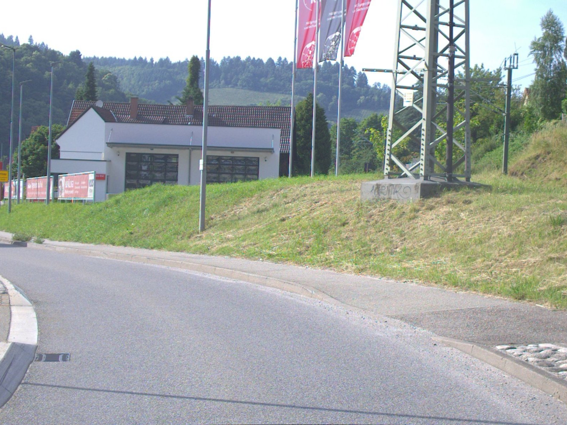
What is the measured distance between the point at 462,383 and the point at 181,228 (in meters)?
22.3

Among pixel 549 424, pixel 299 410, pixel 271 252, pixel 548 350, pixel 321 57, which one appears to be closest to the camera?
pixel 549 424

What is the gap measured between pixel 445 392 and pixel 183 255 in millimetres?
16440

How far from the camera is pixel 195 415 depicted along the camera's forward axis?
8052 mm

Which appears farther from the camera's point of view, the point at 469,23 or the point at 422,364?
the point at 469,23

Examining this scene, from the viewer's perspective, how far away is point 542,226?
19.1 meters

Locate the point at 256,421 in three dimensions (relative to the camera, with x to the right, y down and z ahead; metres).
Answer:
(-0.17, 1.33, 7.76)

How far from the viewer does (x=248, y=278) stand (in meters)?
20.5

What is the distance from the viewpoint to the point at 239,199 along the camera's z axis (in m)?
32.0

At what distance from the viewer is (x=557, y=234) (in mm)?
18478

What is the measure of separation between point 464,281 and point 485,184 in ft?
25.6

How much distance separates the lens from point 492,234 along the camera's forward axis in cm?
2030

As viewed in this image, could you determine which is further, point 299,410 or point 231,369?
point 231,369

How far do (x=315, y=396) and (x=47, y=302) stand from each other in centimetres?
749

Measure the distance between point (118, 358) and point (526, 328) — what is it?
4365 millimetres

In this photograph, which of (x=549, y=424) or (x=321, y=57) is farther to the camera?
(x=321, y=57)

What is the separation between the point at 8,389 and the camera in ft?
28.3

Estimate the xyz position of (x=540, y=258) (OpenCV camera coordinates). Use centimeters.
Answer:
(371, 66, 1744)

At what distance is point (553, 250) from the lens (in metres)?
17.7

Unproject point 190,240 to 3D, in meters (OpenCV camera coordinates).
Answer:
(-2.25, 0.68, 29.40)

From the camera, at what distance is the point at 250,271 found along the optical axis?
69.8ft

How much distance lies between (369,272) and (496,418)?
39.5 ft

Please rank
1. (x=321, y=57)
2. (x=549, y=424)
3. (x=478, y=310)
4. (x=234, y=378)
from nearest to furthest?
(x=549, y=424)
(x=234, y=378)
(x=478, y=310)
(x=321, y=57)
